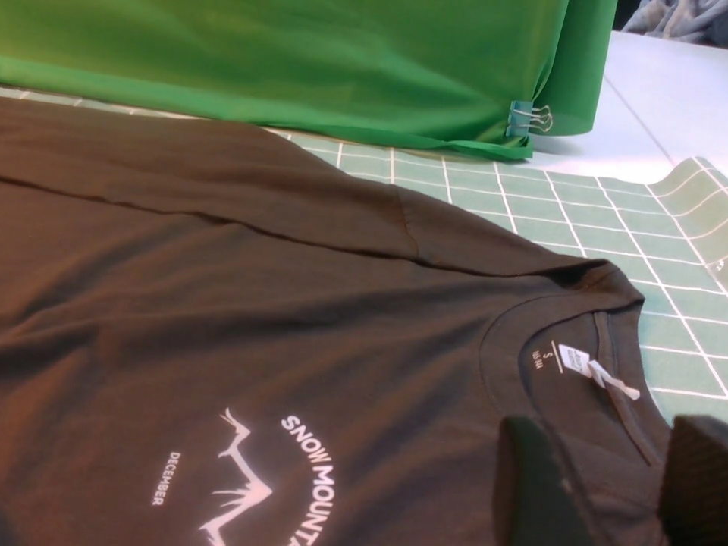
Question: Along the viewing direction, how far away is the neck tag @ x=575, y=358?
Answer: 41.0 cm

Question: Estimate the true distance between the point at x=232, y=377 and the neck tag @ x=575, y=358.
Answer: 20.2 cm

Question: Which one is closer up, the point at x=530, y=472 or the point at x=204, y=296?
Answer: The point at x=530, y=472

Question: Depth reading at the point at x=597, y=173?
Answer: 63.6 cm

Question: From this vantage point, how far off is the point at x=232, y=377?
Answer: 35.6 cm

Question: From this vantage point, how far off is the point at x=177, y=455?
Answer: 31.0 cm

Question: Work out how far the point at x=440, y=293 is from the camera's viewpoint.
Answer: 44.3 cm

